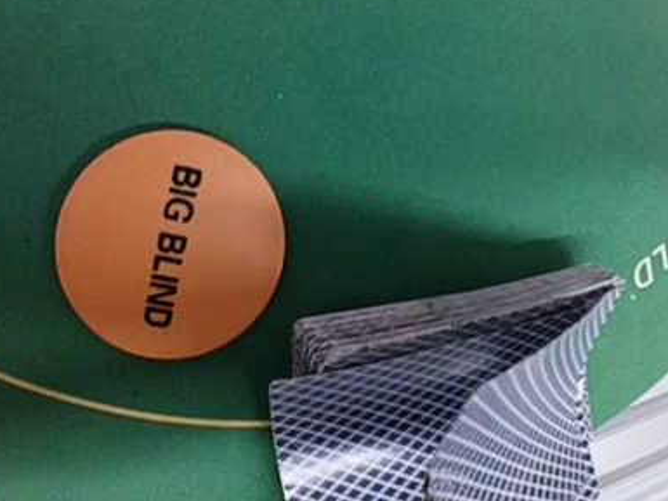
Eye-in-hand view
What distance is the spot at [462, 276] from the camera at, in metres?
Close to 0.149 metres.
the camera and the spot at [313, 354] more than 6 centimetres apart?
Yes.
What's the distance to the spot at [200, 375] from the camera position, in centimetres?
I'd estimate 13.3 centimetres.
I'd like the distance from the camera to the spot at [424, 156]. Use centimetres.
Depth: 13.6 centimetres.
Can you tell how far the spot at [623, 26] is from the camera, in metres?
I'd say 0.145 metres.
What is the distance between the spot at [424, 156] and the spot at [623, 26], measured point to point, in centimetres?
Close to 7.3 centimetres.
